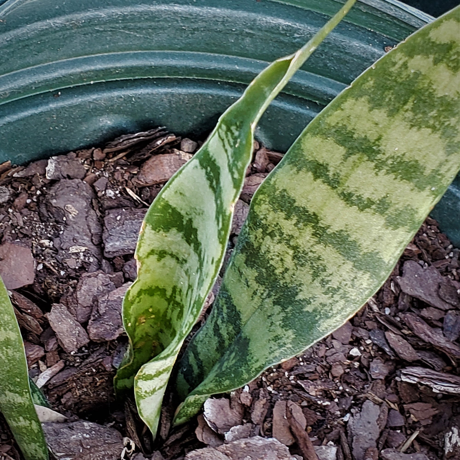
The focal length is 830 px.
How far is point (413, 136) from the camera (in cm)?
27.3
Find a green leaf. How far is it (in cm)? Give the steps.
Location: (37, 395)
Endpoints: (29, 377), (48, 408)
Apparent size = √((48 - 29)² + (408 - 377)²) = 36 px
Actual size ≈ 1.5 cm
Distance from the camera = focal length × actual size / apparent size = 830 × 1.5 / 36 = 34.6 cm
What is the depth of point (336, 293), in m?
0.29
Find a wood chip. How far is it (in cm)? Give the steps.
Location: (160, 168)
Endpoints: (133, 183), (189, 153)
Apparent size = √((189 - 133)² + (183 - 153)²) = 64 px
Actual size ≈ 3.3 cm
Distance from the camera = focal length × actual size / apparent size = 830 × 3.3 / 64 = 42.8 cm
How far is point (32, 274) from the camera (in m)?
0.40
